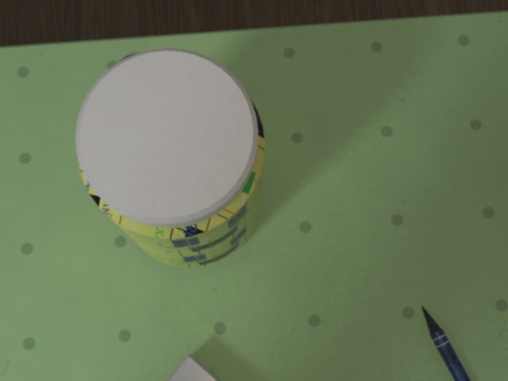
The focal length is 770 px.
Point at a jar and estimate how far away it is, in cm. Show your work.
Location: (173, 155)
Edges: (113, 220), (242, 86)
Size in pixels = sqrt((242 - 113)^2 + (220 - 86)^2) = 186 px
Actual size: about 7.5 cm
Distance = focal length * actual size / size in pixels = 770 * 7.5 / 186 = 31.0 cm
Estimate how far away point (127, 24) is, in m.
1.378
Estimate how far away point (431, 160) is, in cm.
44.9
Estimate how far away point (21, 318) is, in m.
0.428
